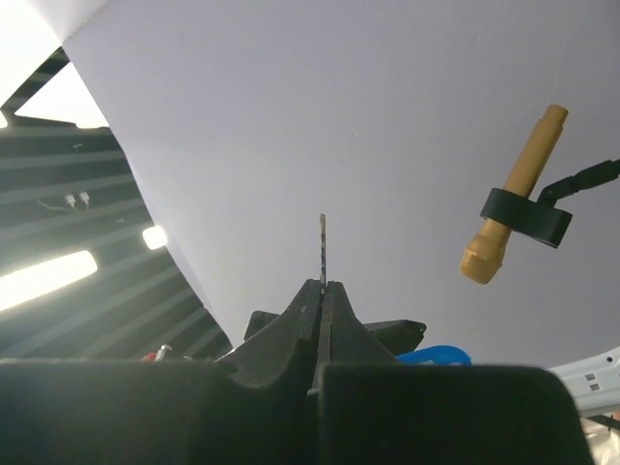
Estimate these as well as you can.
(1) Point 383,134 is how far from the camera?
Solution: Around 71.2 cm.
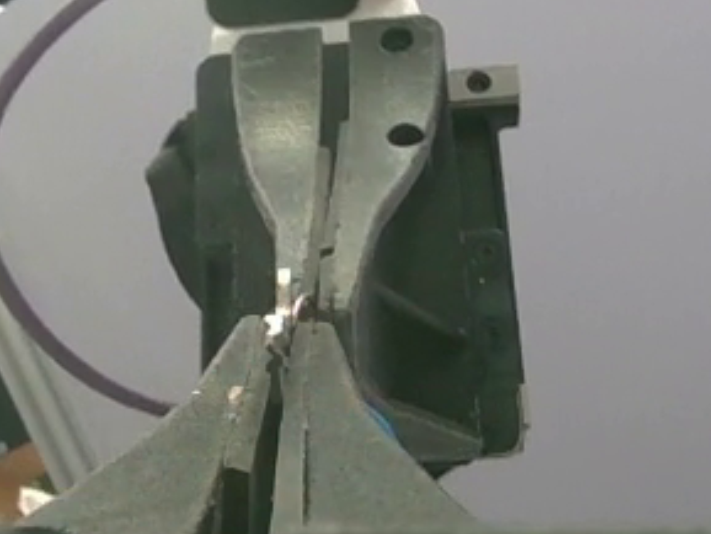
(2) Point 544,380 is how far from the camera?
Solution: Around 81.5 cm.
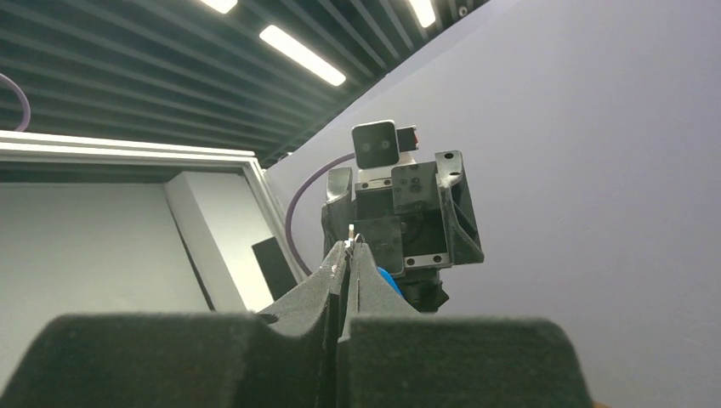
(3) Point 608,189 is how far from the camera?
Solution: Around 67.9 cm.
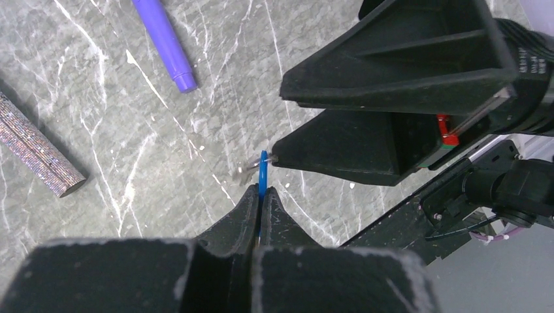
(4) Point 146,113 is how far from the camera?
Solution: Around 41.1 cm.
